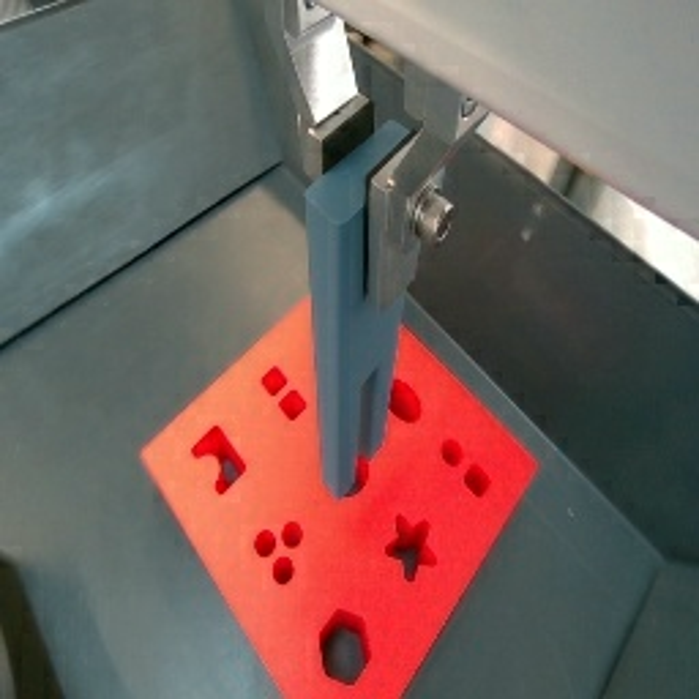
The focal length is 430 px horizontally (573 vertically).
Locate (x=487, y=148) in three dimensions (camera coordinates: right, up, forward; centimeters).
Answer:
(12.9, 13.3, 37.5)

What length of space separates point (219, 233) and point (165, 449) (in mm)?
244

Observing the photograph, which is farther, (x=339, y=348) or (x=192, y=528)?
(x=192, y=528)

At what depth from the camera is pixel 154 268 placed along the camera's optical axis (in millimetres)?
489

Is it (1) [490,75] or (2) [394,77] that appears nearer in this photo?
(1) [490,75]

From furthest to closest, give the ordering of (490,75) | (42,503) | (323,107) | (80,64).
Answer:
(80,64) → (42,503) → (323,107) → (490,75)

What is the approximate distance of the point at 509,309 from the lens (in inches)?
15.92

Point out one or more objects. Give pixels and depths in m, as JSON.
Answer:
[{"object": "board", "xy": [236, 468], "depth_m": 0.366}, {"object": "bar", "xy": [350, 342], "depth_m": 0.156}]

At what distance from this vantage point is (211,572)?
0.299 meters

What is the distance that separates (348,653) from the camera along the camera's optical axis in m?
0.311

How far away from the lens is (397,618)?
0.291 m

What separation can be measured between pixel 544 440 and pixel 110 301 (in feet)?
1.531

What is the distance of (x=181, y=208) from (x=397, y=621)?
1.371ft

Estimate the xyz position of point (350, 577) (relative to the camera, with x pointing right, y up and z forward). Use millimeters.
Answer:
(7, -122, 302)

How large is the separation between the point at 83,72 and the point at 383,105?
305 millimetres

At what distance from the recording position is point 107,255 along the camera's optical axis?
47.5 cm

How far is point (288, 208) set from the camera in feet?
1.782

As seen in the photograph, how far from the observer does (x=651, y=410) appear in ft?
1.101
